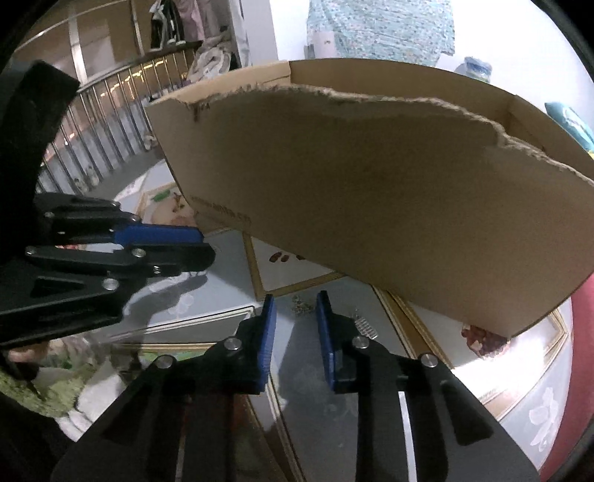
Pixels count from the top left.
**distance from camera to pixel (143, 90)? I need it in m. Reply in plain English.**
The range from the camera to pixel (143, 90) is 1.602 meters.

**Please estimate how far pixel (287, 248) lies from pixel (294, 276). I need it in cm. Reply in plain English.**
The direct distance between pixel (287, 248) and pixel (294, 276) works out to 2.2 centimeters.

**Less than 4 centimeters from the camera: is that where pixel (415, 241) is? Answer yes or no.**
No.

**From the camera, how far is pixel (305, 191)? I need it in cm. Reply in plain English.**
The estimated depth of pixel (305, 191) from the camera is 10.7 centimeters.

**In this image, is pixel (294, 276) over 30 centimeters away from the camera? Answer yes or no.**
No.

